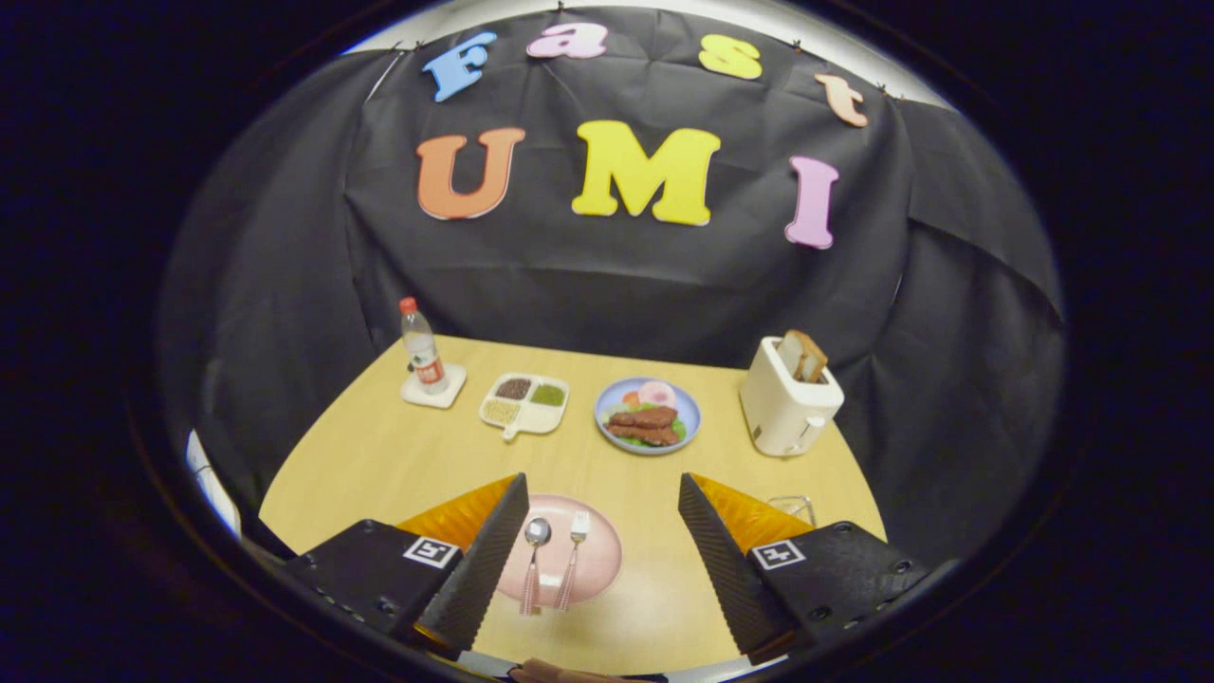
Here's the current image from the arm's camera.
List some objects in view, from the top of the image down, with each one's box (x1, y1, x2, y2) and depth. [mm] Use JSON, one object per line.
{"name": "colorful foam letter", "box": [572, 120, 721, 226], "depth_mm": 607}
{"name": "colorful foam letter", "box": [416, 128, 524, 220], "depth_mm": 617}
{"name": "colorful foam letter", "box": [785, 157, 839, 249], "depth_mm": 659}
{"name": "plastic water bottle", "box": [399, 297, 449, 395], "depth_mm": 467}
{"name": "white toaster", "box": [740, 337, 844, 457], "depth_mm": 445}
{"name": "white divided tray", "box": [479, 373, 569, 441], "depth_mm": 524}
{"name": "blue plate", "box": [594, 378, 701, 455], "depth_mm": 586}
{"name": "brown cooked meat", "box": [610, 407, 677, 429], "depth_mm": 530}
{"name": "brown cooked meat", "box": [606, 424, 680, 446], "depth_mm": 498}
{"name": "pink plate", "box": [497, 494, 622, 607], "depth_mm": 309}
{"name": "silver fork", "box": [556, 509, 590, 611], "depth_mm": 354}

